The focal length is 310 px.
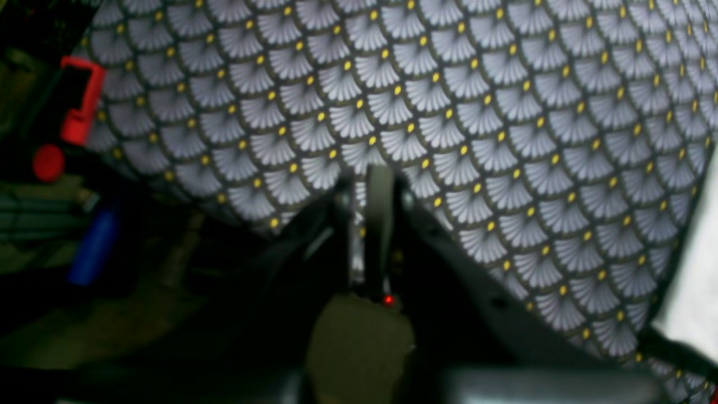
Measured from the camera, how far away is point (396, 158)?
0.207 m

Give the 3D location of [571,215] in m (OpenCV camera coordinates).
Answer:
(0.137, 0.007, 0.201)

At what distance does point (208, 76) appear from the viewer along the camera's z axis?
0.212 metres

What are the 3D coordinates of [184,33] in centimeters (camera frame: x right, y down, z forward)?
(-12.8, -12.2, 21.5)

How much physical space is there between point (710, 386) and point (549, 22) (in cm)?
26.2

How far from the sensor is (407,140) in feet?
0.682

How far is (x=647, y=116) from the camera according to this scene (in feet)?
0.673

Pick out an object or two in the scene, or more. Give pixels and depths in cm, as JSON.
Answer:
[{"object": "red clamp", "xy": [82, 101], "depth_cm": 20.6}]

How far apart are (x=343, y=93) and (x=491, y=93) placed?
0.103m

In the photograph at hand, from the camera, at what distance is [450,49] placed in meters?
0.212

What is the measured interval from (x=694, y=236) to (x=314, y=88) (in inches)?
10.72

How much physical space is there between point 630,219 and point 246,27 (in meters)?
0.293

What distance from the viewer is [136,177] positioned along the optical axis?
212 millimetres

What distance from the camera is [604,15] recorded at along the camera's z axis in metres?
0.211

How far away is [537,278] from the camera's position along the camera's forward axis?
19.9 cm
